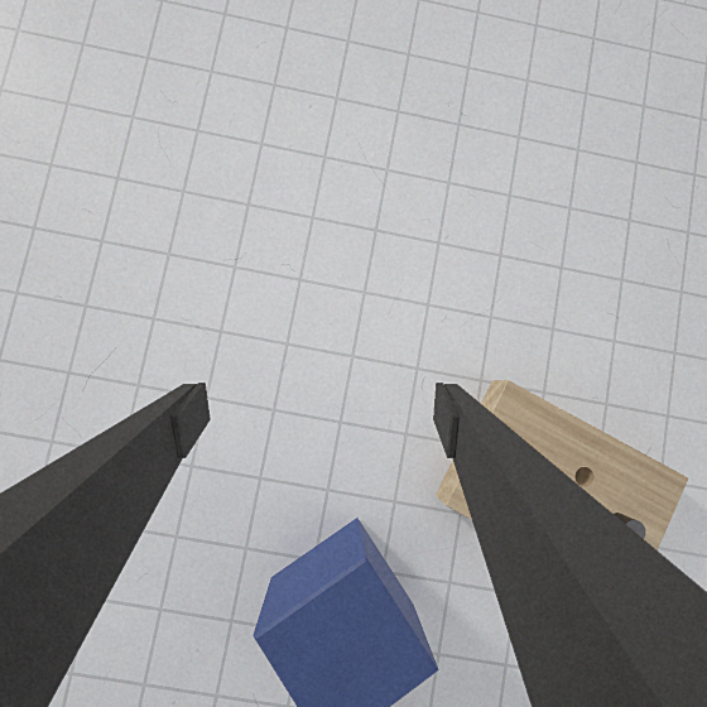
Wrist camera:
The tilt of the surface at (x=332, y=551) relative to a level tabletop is 90 deg.
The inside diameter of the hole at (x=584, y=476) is 10 mm.
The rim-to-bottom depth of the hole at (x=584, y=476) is 13 mm.
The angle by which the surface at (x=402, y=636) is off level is 0 deg.
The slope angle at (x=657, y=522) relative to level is 0 deg.
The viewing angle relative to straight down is 6 deg.
